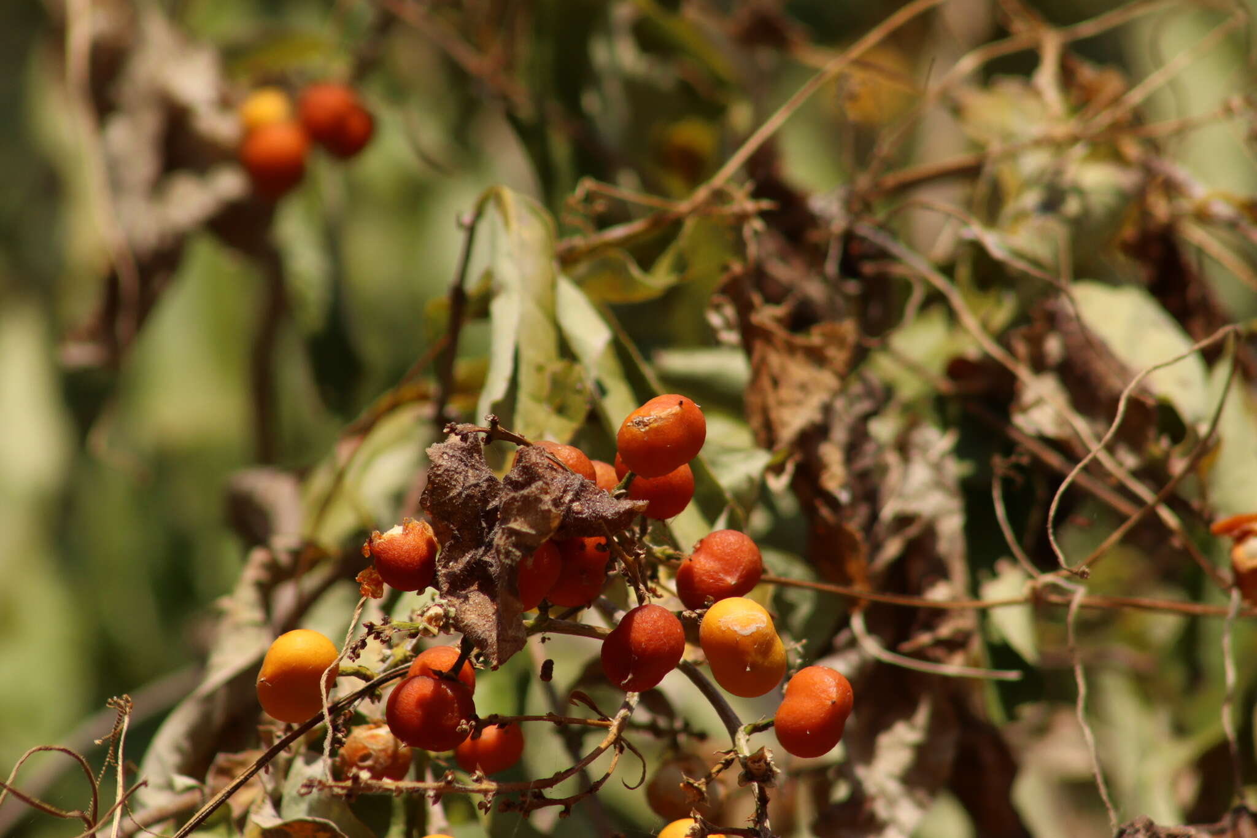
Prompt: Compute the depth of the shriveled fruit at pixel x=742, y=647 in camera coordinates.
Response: 12.1 cm

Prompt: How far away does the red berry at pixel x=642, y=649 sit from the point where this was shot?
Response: 11.9 cm

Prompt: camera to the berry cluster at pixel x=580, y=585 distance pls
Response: 12.2 cm

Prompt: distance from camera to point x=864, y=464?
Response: 17.0 cm

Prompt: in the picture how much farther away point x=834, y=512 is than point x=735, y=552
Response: 3.7 cm

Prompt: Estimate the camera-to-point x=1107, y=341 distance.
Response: 17.8 cm

